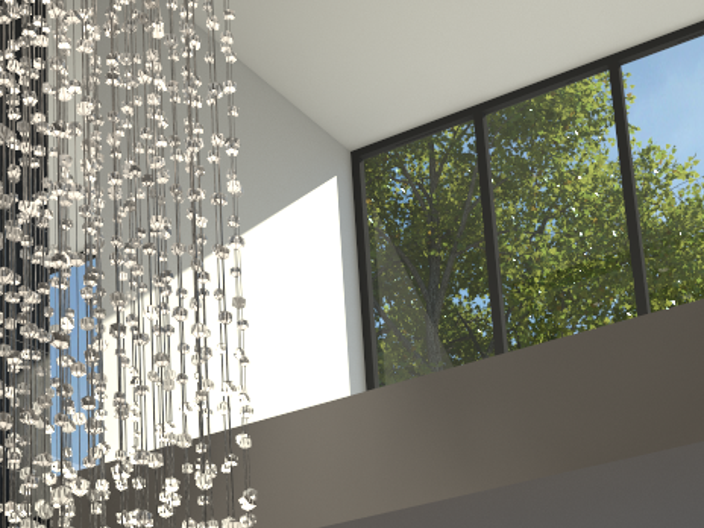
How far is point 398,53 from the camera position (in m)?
7.79

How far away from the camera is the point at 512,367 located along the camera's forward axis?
15.7 feet

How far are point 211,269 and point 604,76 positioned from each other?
103 inches

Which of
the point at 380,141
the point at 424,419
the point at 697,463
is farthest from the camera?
the point at 380,141

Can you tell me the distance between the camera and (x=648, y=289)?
721 centimetres

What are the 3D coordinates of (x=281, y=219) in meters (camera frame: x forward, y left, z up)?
(7.67, 0.39, 0.23)

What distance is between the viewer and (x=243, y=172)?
24.5 feet

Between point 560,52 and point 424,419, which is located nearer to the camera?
point 424,419

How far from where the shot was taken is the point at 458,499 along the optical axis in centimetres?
476

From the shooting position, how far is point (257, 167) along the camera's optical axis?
25.0ft

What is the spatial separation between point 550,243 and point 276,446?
2.93 metres

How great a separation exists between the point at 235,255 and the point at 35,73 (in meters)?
2.32

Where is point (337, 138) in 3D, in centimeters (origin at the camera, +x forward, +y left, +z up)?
(854, 8, 74)

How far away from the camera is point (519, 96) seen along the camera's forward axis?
8110mm

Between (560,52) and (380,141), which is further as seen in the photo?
(380,141)

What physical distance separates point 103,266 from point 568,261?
271cm

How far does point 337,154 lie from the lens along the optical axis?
27.9 feet

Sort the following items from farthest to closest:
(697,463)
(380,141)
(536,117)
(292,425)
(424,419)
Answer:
(380,141) > (536,117) > (292,425) > (424,419) > (697,463)

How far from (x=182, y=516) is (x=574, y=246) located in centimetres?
314

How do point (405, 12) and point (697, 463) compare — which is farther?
point (405, 12)

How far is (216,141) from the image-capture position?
405cm

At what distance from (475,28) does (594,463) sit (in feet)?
12.1

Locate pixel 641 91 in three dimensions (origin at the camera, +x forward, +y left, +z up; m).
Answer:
(7.70, -1.64, 0.95)
